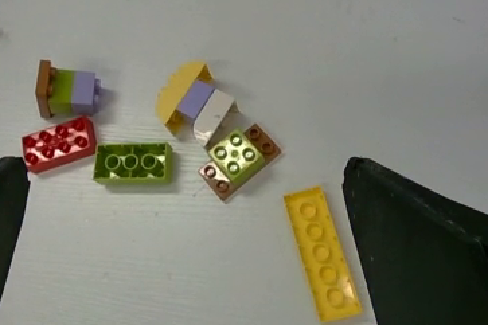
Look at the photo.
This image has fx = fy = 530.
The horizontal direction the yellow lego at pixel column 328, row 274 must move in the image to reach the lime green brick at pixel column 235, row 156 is left.
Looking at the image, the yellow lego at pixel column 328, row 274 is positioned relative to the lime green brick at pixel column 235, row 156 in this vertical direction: down.
